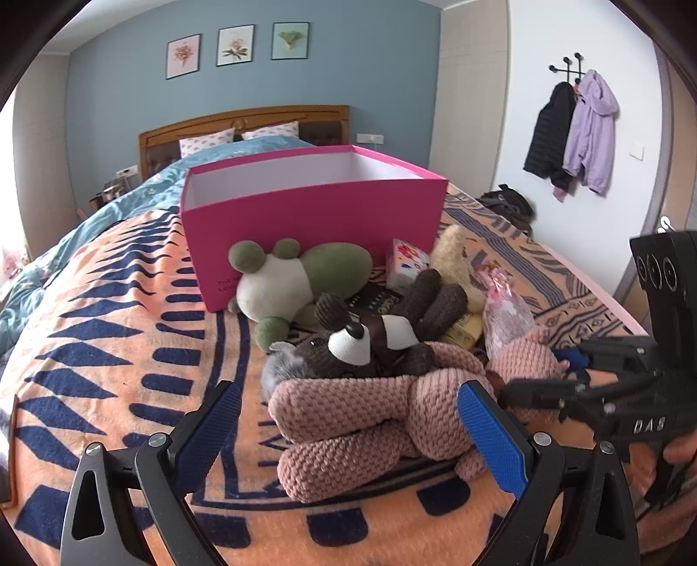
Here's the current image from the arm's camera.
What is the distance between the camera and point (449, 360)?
About 159 mm.

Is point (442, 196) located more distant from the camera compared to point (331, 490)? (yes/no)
Yes.

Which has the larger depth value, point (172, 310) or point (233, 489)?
Point (172, 310).

